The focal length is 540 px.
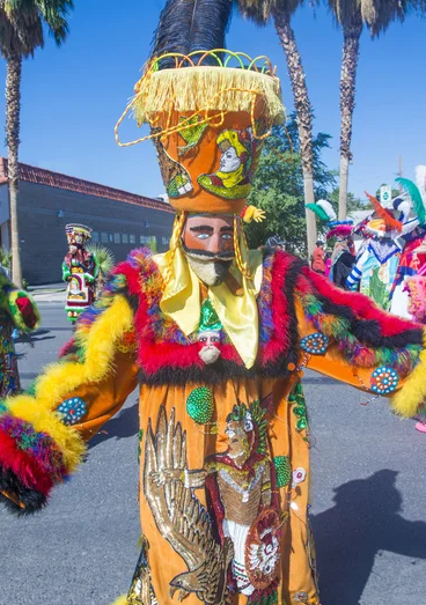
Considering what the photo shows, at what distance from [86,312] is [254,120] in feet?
3.03

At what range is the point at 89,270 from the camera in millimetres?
8721

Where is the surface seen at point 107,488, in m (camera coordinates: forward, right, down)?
(3.94, -0.76, 1.33)

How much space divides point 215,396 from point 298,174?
18249 mm

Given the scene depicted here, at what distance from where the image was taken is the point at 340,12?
12418mm

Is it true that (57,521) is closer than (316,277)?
No

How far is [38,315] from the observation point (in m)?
4.05

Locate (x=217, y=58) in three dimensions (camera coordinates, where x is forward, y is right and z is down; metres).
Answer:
(1.81, 0.01, -0.82)

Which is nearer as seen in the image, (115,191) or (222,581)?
(222,581)

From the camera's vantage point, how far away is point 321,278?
204cm

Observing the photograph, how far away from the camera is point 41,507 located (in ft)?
5.97

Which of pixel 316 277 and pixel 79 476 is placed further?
pixel 79 476

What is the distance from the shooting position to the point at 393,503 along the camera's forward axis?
11.6 ft

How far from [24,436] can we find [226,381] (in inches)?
27.1

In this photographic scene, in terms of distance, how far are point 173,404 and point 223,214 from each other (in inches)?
26.8

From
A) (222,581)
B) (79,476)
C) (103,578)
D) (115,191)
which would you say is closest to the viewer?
(222,581)

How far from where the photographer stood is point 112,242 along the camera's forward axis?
28660 mm

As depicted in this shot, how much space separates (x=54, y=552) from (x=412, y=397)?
225 cm

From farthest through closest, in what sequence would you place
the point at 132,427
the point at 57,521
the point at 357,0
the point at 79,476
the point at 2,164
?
the point at 2,164 > the point at 357,0 > the point at 132,427 > the point at 79,476 > the point at 57,521

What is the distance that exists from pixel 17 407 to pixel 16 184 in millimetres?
14815

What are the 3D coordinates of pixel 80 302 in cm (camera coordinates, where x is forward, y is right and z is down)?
(869, -210, 0)

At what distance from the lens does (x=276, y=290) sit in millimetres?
1976

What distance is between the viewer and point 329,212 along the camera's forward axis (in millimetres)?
10469
